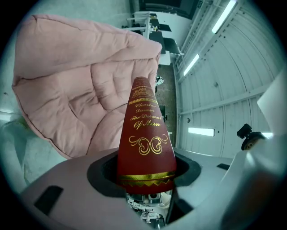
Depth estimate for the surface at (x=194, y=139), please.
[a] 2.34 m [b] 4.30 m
[a] 2.34 m
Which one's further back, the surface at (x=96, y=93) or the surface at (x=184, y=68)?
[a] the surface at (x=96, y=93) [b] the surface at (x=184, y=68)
[b] the surface at (x=184, y=68)
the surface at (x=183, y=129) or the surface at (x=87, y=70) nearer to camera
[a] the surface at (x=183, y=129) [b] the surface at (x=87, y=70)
[b] the surface at (x=87, y=70)
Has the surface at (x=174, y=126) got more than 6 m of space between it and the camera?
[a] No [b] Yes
[a] No
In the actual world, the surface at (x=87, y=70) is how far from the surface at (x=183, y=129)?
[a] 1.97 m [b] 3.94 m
[b] 3.94 m
